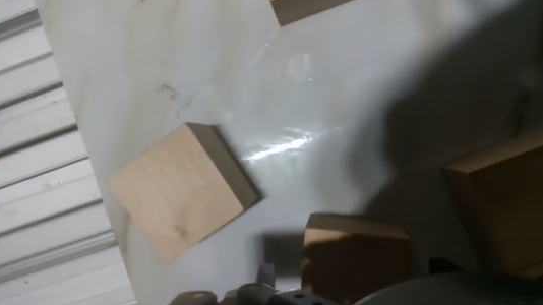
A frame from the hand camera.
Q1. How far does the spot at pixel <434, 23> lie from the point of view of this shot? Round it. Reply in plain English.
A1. I'd estimate 25 cm.

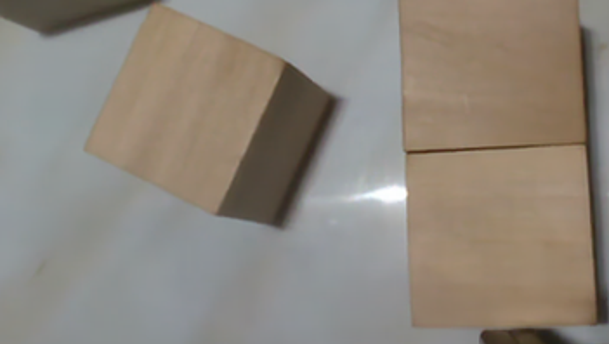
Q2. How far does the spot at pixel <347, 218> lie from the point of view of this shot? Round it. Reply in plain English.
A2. I'd estimate 27 cm.

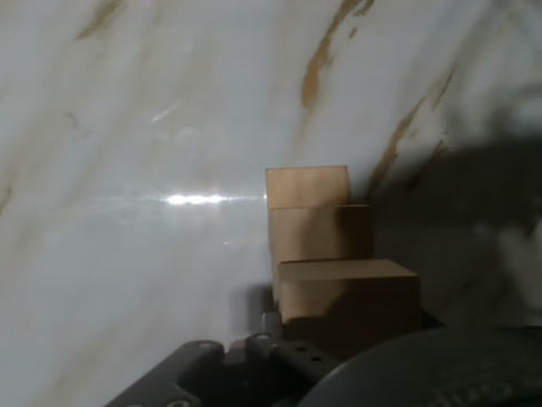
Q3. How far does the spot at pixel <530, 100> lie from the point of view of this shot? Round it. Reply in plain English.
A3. I'd estimate 35 cm.

